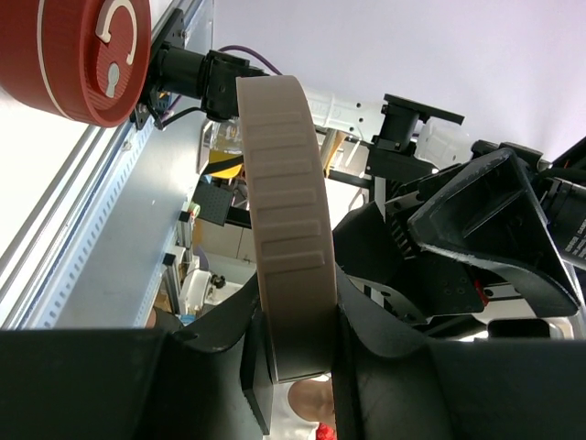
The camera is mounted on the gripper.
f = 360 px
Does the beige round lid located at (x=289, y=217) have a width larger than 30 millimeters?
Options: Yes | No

No

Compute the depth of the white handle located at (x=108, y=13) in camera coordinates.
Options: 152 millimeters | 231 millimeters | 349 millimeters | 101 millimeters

231 millimeters

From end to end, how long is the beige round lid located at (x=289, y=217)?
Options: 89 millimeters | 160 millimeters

89 millimeters

